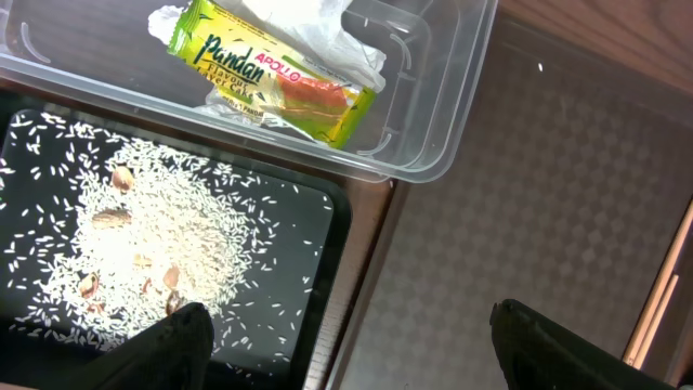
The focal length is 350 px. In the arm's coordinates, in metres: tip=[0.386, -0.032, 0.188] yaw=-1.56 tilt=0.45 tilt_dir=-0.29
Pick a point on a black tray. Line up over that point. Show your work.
Black tray: pixel (314, 222)
Spot straight below the gripper: (314, 230)
Gap right in the image ≈ 0.000 m
Gap up in the image ≈ 0.006 m
Image right, in the arm's axes = (cos(yaw), sin(yaw)) = (cos(-1.56), sin(-1.56)) = (0.011, -1.000)
Image up, in the arm's axes = (-sin(yaw), cos(yaw)) = (1.000, 0.011)
Move = gap right × image right + gap up × image up = 0.000 × (0.011, -1.000) + 0.006 × (1.000, 0.011) = (0.006, 0.000) m
Goal = tip + move = (0.386, -0.032) + (0.006, 0.000) = (0.392, -0.032) m
Length of the move = √(0.006² + 0.000²) = 0.006 m
Lined up before moving (within 0.02 m)? 0.006 < 0.02, so yes
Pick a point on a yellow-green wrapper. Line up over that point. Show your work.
Yellow-green wrapper: pixel (267, 79)
Spot straight below the gripper: (314, 230)
Gap right in the image ≈ -0.035 m
Gap up in the image ≈ 0.110 m
Image right, in the arm's axes = (cos(yaw), sin(yaw)) = (cos(-1.56), sin(-1.56)) = (0.011, -1.000)
Image up, in the arm's axes = (-sin(yaw), cos(yaw)) = (1.000, 0.011)
Move = gap right × image right + gap up × image up = -0.035 × (0.011, -1.000) + 0.110 × (1.000, 0.011) = (0.110, 0.036) m
Goal = tip + move = (0.386, -0.032) + (0.110, 0.036) = (0.496, 0.004) m
Length of the move = √(0.110² + 0.036²) = 0.116 m
Lined up before moving (within 0.02 m)? 0.116 ≥ 0.02, so no
